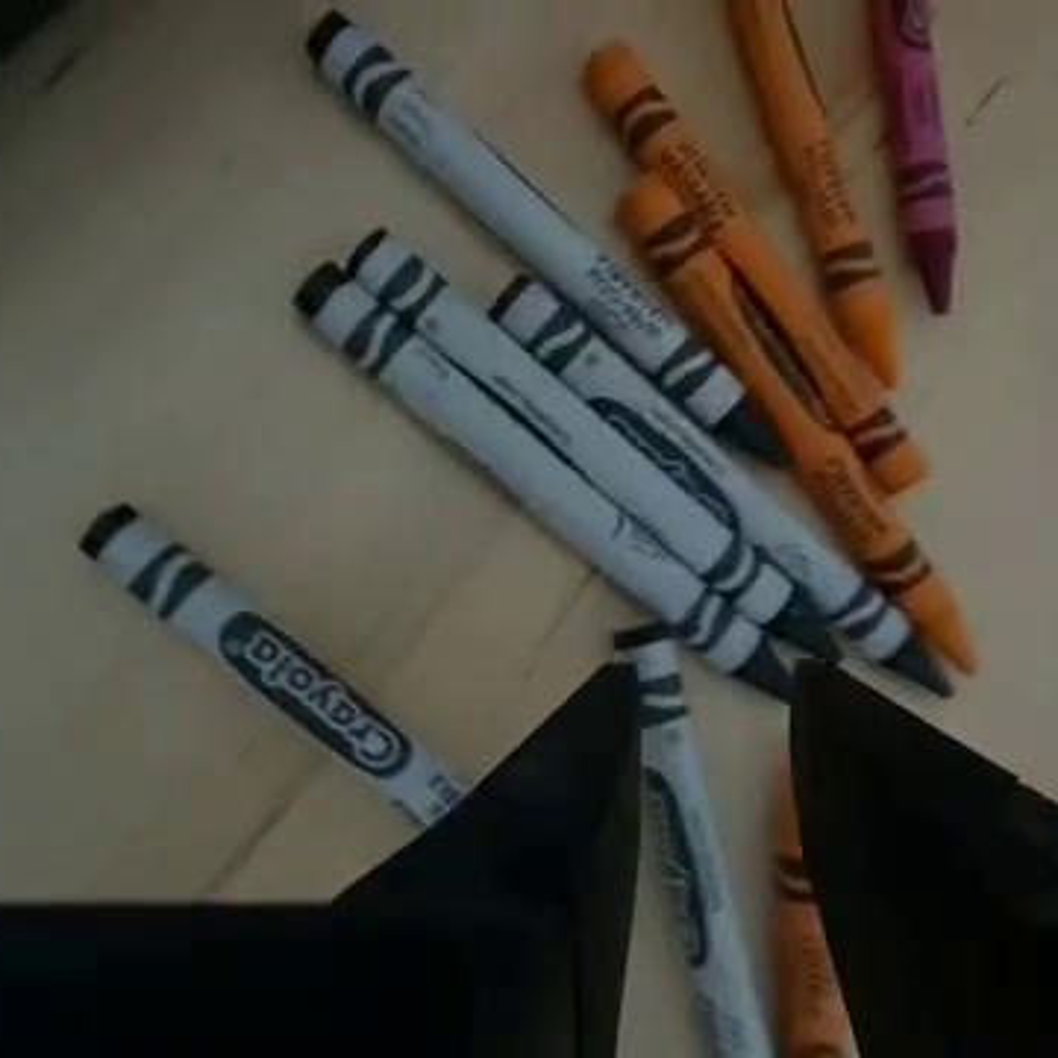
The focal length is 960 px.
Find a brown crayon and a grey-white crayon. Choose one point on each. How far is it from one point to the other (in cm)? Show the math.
Brown crayon: pixel (618, 77), depth: about 14.6 cm
Grey-white crayon: pixel (351, 318), depth: about 13.0 cm
Gap in the image plane: about 5.4 cm
Depth gap = 14.6 - 13.0 = 1.6 cm
Distance = sqrt(gap in the image plane^2 + depth gap^2) = sqrt(5.4^2 + 1.6^2) = 5.6 cm
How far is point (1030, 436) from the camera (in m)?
0.166
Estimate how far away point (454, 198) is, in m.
0.142
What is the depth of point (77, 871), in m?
0.119
